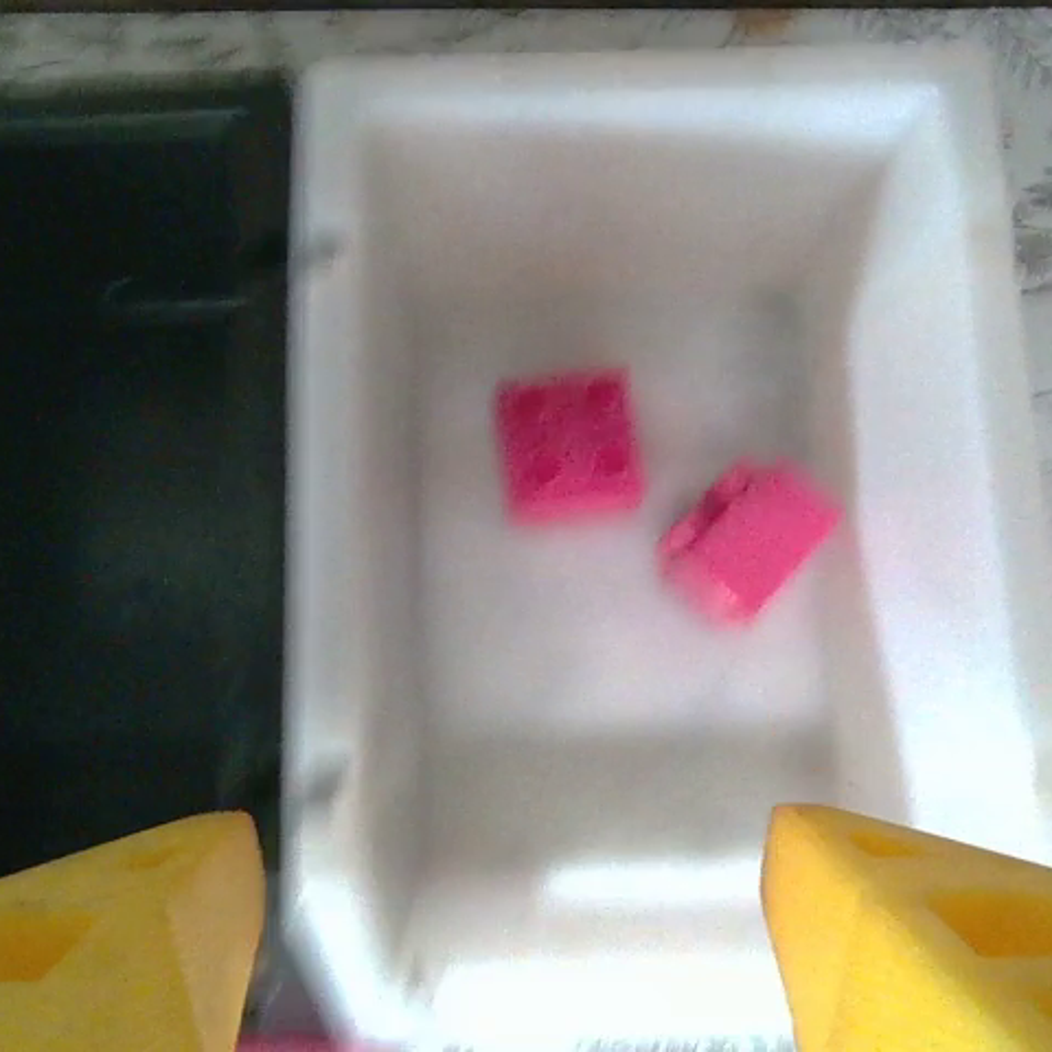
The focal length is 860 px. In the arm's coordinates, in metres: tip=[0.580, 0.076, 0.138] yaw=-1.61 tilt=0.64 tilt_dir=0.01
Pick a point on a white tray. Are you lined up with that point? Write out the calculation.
White tray: pixel (542, 761)
Spot straight below the gripper: (523, 771)
Error right in the picture ~ 0.005 m
Error up in the picture ~ 0.002 m
Picture right, in the arm's axes = (cos(yaw), sin(yaw)) = (cos(-1.61), sin(-1.61)) = (-0.039, -0.999)
Picture up, in the arm's axes = (-sin(yaw), cos(yaw)) = (0.999, -0.039)
Move = error right * picture right + error up * picture up = 0.005 * (-0.039, -0.999) + 0.002 * (0.999, -0.039) = (0.002, -0.005) m
New position = tip + move = (0.580, 0.076) + (0.002, -0.005) = (0.582, 0.071) m
Distance to move = sqrt(0.002**2 + (-0.005)**2) = 0.005 m
Lined up (within 0.02 m)? 0.005 < 0.02, so yes
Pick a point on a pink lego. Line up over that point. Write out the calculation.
Pink lego: pixel (570, 459)
Spot straight below the gripper: (523, 771)
Error right in the picture ~ 0.012 m
Error up in the picture ~ 0.070 m
Picture right, in the arm's axes = (cos(yaw), sin(yaw)) = (cos(-1.61), sin(-1.61)) = (-0.039, -0.999)
Picture up, in the arm's axes = (-sin(yaw), cos(yaw)) = (0.999, -0.039)
Move = error right * picture right + error up * picture up = 0.012 * (-0.039, -0.999) + 0.070 * (0.999, -0.039) = (0.069, -0.015) m
New position = tip + move = (0.580, 0.076) + (0.069, -0.015) = (0.649, 0.061) m
Distance to move = sqrt(0.069**2 + (-0.015)**2) = 0.071 m
Already lined up (within 0.02 m)? 0.071 >= 0.02, so no
